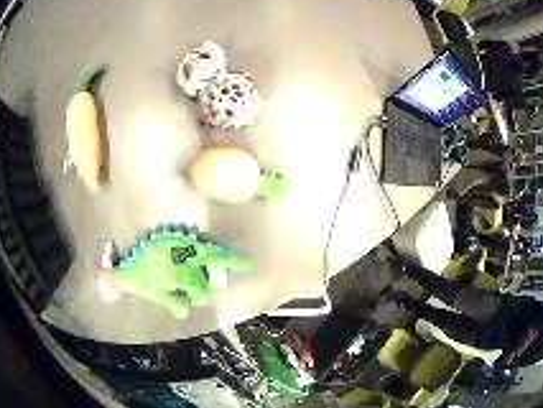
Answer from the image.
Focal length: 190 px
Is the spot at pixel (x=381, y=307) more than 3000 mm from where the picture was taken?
No.
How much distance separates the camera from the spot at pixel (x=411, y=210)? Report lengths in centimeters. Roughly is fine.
53 cm, roughly.
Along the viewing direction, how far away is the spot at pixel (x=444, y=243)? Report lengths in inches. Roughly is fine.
Maybe 49 in.
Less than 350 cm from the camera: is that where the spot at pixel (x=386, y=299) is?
Yes.
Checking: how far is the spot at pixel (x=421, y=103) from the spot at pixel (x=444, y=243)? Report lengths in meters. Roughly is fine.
That's roughly 1.46 m.
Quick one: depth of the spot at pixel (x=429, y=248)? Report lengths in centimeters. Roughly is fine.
117 cm from the camera.
